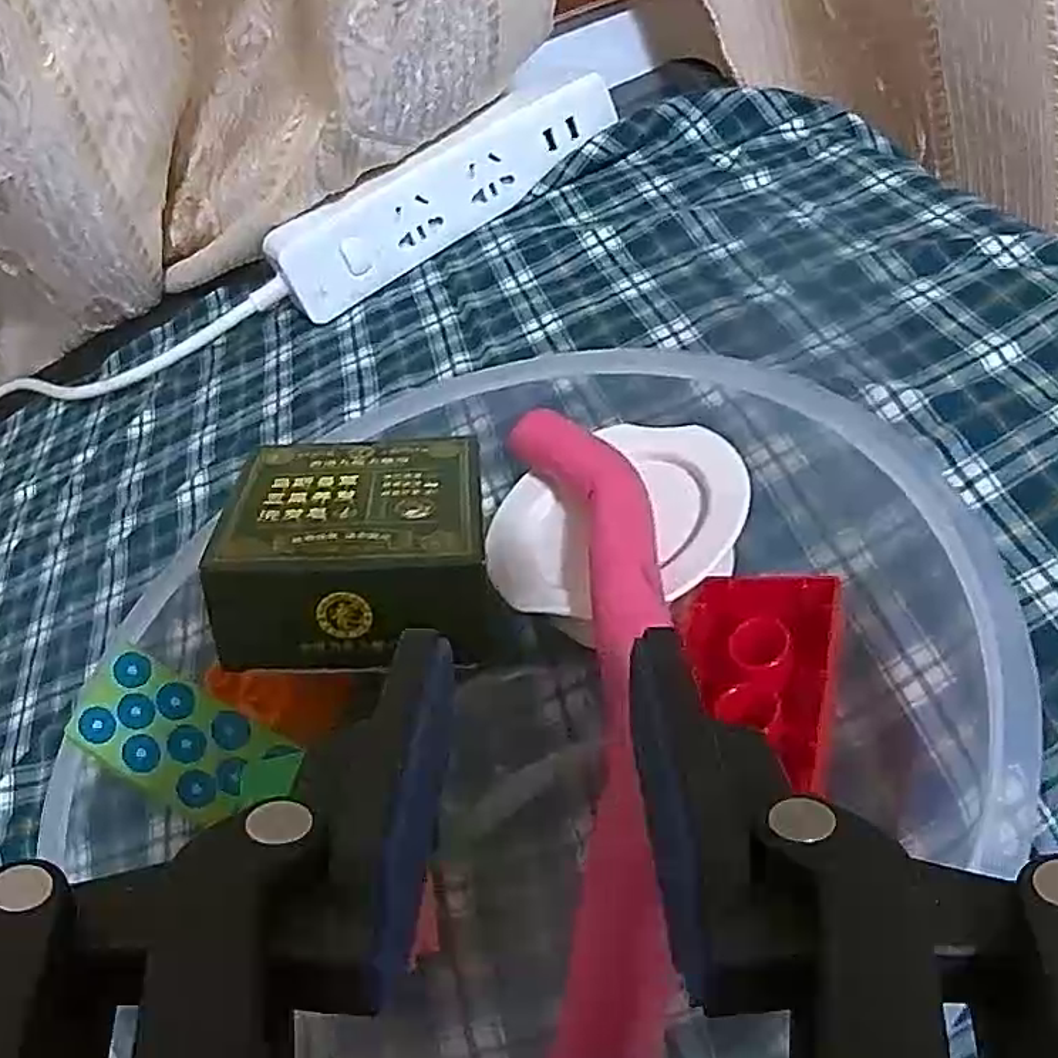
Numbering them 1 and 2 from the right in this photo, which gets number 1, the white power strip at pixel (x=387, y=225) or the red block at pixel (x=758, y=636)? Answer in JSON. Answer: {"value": "the red block"}
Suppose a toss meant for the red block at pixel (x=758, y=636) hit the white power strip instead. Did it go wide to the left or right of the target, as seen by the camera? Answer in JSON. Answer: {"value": "left"}
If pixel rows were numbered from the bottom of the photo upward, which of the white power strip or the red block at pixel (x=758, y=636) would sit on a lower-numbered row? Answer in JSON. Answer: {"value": "the red block"}
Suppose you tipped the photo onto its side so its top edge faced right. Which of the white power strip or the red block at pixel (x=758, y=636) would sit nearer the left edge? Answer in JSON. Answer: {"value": "the red block"}
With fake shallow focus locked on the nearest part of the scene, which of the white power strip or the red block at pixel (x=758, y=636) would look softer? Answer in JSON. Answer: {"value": "the white power strip"}
